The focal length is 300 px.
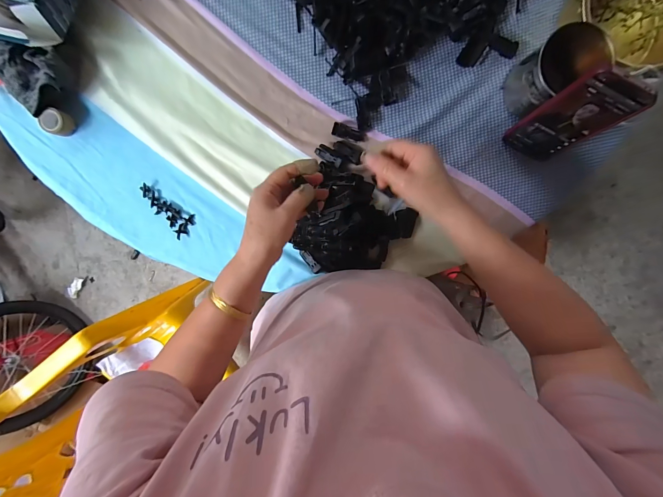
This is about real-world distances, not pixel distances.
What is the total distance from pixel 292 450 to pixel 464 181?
44.7 cm

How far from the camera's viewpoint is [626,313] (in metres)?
1.359

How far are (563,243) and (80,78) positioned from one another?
5.314 feet

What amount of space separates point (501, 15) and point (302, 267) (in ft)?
1.607

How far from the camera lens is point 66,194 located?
0.500 m

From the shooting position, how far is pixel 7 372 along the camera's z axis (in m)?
1.211

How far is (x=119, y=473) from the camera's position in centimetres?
17.4

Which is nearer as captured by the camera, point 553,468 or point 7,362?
point 553,468

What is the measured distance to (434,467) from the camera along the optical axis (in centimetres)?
17.4

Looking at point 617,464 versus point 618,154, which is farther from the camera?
point 618,154

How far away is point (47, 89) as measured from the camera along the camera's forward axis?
44.8 centimetres

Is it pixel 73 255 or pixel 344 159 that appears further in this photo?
pixel 73 255

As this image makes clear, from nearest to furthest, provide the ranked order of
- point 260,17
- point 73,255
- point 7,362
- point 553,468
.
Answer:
point 553,468 < point 260,17 < point 7,362 < point 73,255

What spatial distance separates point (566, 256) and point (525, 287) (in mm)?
1292

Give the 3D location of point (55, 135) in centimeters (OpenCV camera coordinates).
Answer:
(-44.8, -18.4, 49.3)

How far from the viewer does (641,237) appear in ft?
4.365

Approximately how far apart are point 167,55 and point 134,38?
0.057m

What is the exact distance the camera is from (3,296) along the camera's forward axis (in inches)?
57.48

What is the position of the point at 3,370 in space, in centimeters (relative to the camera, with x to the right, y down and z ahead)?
(-129.8, 48.2, 120.4)

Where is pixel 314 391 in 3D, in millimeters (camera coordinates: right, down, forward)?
(-11, 90, 192)

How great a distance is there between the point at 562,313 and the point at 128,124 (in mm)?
624

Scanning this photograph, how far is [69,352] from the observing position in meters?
0.781

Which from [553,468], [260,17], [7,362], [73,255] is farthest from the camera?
[73,255]
